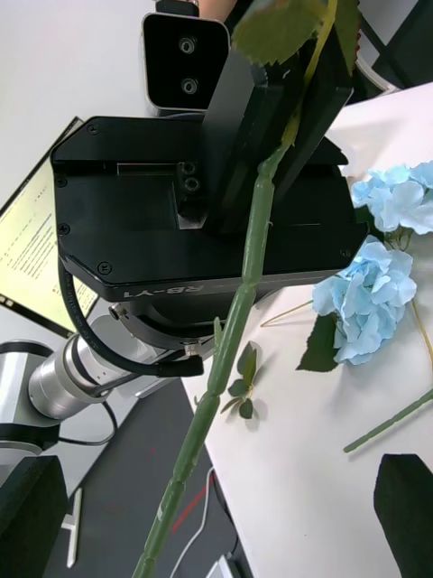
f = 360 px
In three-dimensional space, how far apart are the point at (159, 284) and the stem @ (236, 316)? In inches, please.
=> 1.3
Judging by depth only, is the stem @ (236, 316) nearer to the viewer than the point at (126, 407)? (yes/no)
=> yes
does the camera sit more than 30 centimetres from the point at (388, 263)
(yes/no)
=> yes
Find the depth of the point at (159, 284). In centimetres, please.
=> 12.0
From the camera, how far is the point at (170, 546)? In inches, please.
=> 65.9
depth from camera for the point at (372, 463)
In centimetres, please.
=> 35.7
